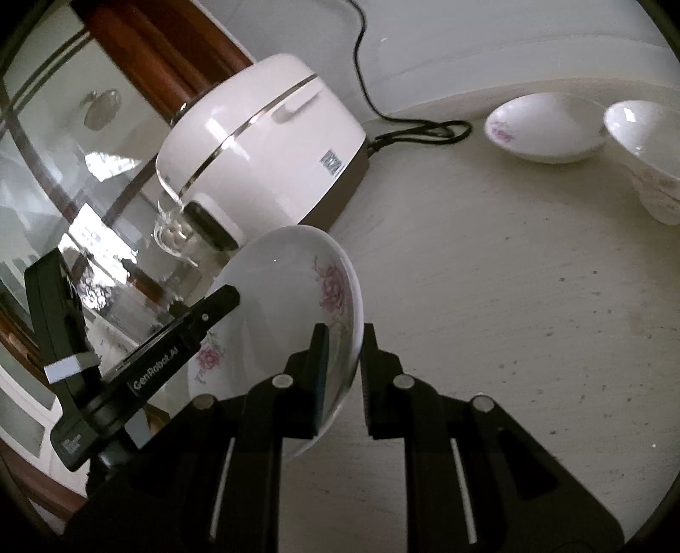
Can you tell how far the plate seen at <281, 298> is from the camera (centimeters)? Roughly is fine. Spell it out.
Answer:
Eighteen centimetres.
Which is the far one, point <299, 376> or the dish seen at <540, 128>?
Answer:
The dish seen at <540, 128>.
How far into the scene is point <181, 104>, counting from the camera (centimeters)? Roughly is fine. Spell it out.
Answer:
Thirty-nine centimetres.
